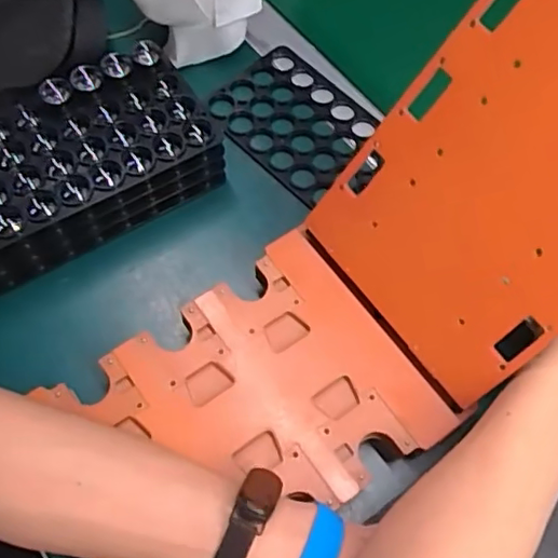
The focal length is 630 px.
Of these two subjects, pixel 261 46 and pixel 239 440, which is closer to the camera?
pixel 239 440

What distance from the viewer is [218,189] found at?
1.623 ft

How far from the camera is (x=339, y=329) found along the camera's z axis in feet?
1.346

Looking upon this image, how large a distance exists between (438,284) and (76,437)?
0.222 metres

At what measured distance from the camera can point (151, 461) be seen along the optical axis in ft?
1.083

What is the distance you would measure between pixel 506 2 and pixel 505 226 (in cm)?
11.8

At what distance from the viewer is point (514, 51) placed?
32.8 cm

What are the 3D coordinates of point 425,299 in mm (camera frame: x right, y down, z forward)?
(90, 13, 384)

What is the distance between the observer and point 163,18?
0.492 m

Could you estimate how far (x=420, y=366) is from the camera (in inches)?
15.52

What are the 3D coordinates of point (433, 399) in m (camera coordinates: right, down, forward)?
(0.097, 0.076, 0.391)

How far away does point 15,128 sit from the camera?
1.445 ft

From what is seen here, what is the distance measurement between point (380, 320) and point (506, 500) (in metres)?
0.145

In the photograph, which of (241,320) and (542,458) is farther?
(241,320)

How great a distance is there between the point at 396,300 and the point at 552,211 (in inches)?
4.30

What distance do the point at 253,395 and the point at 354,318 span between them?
0.084 meters

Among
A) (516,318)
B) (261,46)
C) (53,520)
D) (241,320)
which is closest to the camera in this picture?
(53,520)

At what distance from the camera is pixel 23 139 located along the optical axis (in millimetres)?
439

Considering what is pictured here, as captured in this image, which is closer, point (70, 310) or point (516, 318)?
point (516, 318)

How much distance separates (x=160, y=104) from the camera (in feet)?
1.500

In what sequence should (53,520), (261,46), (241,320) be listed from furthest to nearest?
(261,46) → (241,320) → (53,520)

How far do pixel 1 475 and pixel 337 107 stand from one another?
1.227 ft

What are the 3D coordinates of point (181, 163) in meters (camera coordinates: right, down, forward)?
(-0.068, -0.080, 0.442)
